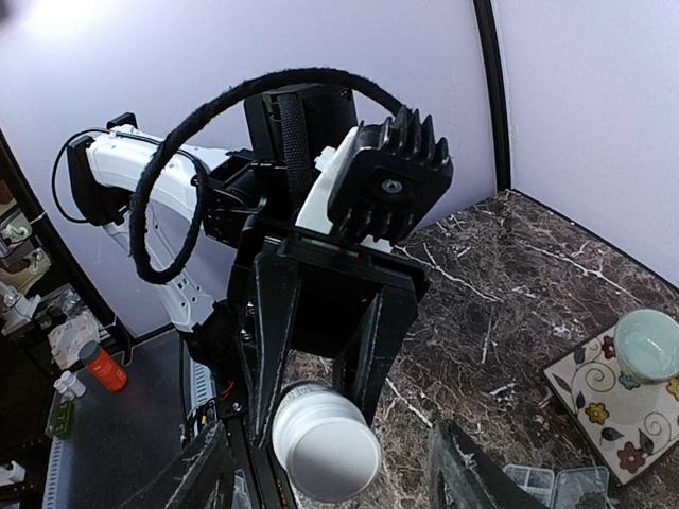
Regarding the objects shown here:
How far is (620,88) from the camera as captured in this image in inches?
17.46

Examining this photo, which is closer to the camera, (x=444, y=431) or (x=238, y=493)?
(x=444, y=431)

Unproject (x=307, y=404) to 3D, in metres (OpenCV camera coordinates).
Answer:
(-0.007, 0.048, 0.111)

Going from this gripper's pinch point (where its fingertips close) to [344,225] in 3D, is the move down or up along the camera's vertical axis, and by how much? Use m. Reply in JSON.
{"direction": "up", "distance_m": 0.064}

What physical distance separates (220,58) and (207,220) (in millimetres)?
424

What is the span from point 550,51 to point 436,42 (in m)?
0.24

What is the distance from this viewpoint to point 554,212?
0.71 m

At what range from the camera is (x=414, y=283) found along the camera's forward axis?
0.623 feet

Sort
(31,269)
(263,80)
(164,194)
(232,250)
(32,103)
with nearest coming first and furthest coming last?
(263,80)
(164,194)
(32,103)
(232,250)
(31,269)

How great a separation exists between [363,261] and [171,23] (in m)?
0.58

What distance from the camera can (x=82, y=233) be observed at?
0.61 metres

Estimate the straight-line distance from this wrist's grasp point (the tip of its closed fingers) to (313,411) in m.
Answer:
0.01

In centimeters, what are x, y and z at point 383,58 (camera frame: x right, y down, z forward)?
(10.7, -39.2, 64.8)

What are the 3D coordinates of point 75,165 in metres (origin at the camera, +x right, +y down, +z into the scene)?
(-0.285, -0.100, 0.332)

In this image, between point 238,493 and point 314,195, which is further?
point 238,493

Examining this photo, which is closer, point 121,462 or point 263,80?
point 263,80

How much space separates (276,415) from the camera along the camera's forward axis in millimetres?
126

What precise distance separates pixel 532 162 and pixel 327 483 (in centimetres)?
87.1

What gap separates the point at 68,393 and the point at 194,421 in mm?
364

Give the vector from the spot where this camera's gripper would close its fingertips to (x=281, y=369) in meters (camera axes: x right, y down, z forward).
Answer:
(-0.019, -0.007, 0.044)

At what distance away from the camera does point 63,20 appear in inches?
16.27

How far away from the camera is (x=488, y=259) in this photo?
2.171 ft

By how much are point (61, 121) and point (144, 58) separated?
19.0 cm

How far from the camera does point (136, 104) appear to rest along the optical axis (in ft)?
1.77

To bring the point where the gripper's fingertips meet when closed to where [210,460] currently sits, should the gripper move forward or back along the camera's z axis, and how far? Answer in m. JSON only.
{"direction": "back", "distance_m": 0.018}

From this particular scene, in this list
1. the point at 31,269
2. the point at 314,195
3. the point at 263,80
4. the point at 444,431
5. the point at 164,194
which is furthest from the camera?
the point at 31,269

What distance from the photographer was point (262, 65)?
58.5cm
